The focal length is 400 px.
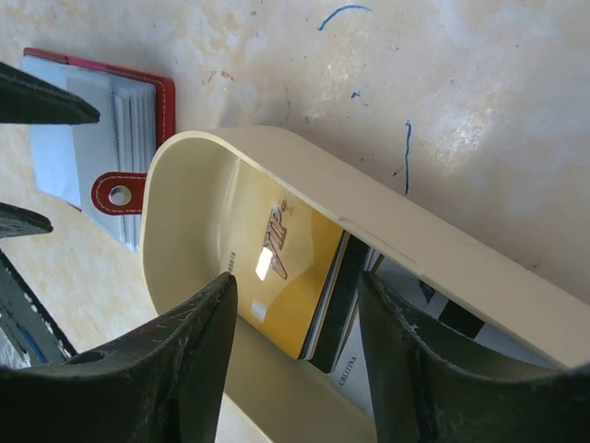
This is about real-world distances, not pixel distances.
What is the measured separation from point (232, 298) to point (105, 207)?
0.088 m

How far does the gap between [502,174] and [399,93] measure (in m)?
0.042

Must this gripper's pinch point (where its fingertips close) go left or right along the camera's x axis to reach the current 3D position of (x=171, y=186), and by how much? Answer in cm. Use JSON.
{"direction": "left", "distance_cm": 5.0}

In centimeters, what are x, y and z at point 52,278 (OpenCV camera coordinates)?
(-22.8, 5.3, 37.9)

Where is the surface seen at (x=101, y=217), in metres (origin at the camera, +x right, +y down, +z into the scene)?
(-0.118, -0.003, 0.247)

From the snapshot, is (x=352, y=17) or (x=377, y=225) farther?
(x=352, y=17)

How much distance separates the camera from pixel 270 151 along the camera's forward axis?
5.12 inches

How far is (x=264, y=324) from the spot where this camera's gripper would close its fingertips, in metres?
0.045

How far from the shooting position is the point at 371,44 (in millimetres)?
132

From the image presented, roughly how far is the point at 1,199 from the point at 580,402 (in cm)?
49.2

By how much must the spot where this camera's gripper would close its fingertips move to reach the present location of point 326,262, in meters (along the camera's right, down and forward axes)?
(0.011, -0.006, 0.004)

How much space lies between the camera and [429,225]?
0.121 metres

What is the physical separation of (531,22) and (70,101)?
0.526ft

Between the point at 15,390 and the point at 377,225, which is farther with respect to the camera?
the point at 377,225

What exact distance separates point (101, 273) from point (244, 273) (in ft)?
0.589

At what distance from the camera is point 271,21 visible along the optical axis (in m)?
0.155

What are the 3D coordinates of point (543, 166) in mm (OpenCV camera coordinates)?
(71, -16, 111)

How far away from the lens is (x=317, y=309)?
0.536ft

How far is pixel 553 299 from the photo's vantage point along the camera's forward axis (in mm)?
106

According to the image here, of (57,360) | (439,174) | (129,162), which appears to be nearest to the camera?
(439,174)

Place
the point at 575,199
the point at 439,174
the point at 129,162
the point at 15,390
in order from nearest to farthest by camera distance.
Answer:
the point at 15,390 < the point at 575,199 < the point at 439,174 < the point at 129,162

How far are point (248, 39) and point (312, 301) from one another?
11.0 centimetres

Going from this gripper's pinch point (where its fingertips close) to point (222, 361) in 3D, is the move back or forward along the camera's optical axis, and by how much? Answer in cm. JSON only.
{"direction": "back", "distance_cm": 2.5}

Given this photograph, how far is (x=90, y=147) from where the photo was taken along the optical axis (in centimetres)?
23.6

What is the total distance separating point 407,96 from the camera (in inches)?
5.10

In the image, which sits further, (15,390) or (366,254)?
(366,254)

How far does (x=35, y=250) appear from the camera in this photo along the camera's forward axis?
0.386 metres
